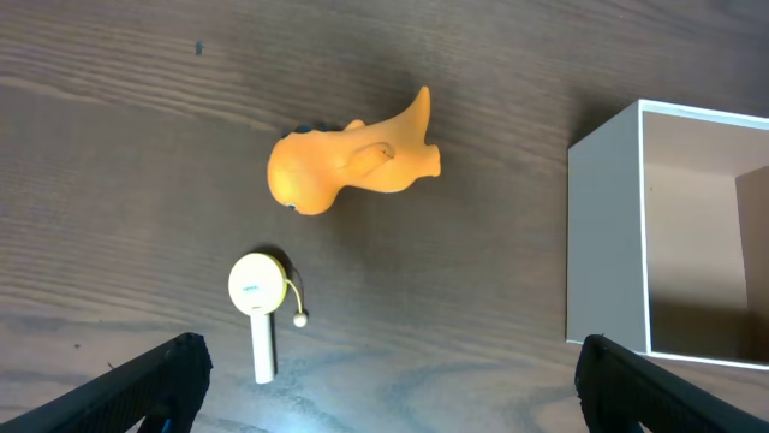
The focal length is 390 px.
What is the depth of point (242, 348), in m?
0.321
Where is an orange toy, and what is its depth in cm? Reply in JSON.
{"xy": [375, 156], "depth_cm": 28.8}
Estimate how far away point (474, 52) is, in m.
0.404
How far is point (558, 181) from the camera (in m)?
0.381
